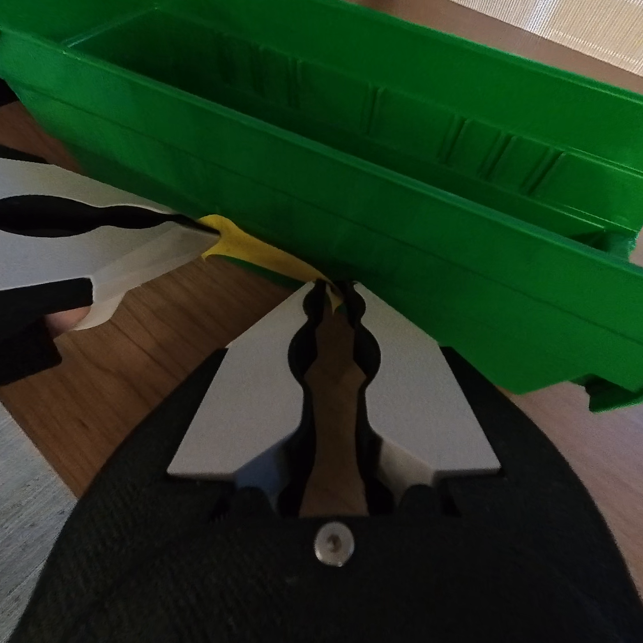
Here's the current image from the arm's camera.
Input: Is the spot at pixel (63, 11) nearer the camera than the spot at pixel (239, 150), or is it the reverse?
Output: the spot at pixel (239, 150)
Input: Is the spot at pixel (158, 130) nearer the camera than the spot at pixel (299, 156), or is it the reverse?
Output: the spot at pixel (299, 156)
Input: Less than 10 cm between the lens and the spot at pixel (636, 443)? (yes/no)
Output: no
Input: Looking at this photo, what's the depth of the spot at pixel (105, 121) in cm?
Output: approx. 13.8 cm
